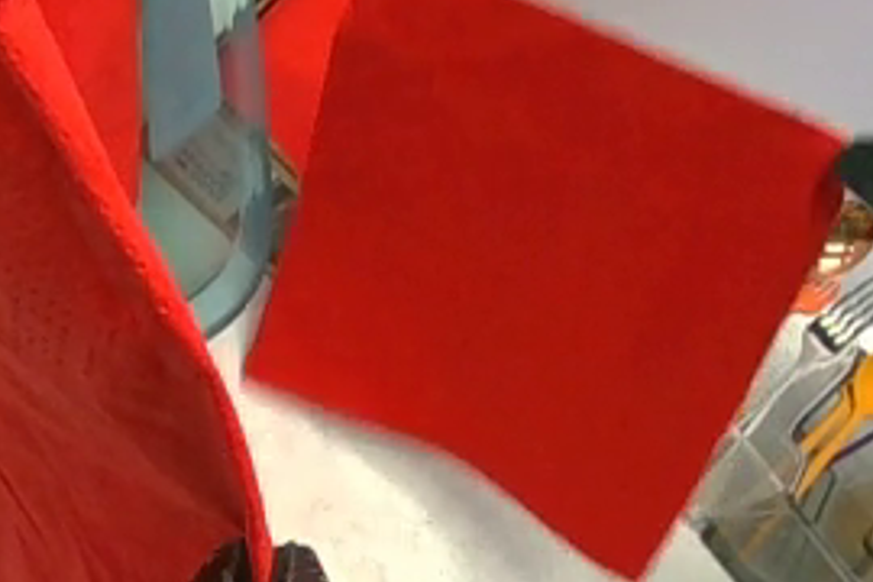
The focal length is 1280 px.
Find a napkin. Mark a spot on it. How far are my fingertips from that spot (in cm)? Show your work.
Where the fingertips would meet: pixel (273, 568), depth ≈ 14.9 cm
Napkin: pixel (557, 237), depth ≈ 48.2 cm
Ahead = object depth - fingertip depth = 48.2 - 14.9 = 33.3 cm
Right of the fingertips ≈ 9.6 cm
Down from the fingertips ≈ -8.7 cm
Distance = sqrt(ahead^2 + right^2 + down^2) = sqrt(33.3^2 + 9.6^2 + (-8.7)^2) = 35.7 cm
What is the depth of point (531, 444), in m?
0.531
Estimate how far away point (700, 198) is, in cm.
44.7
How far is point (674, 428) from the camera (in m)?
0.490
